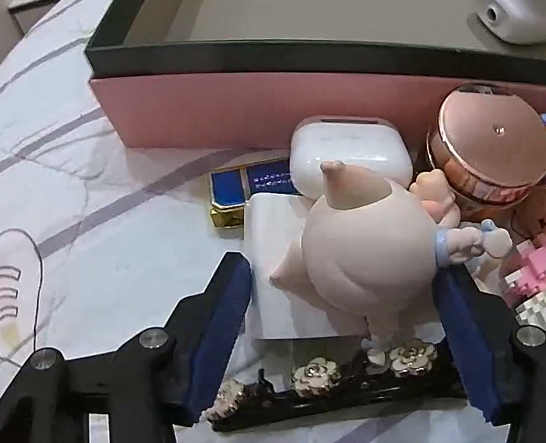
* **depth to the spot at column 20, row 209:** 169 mm
* **the spot at column 72, row 287 depth from viewpoint:** 153 mm
* **the spot at column 410, row 277 vs the spot at column 320, row 117 closest:** the spot at column 410, row 277
* **the spot at column 112, row 283 depth from viewpoint:** 153 mm
* **depth reading for the spot at column 146, row 217:** 166 mm
* **depth at the spot at column 182, row 141:** 176 mm
* **range the spot at column 112, row 283 to the spot at column 410, row 277:** 117 mm
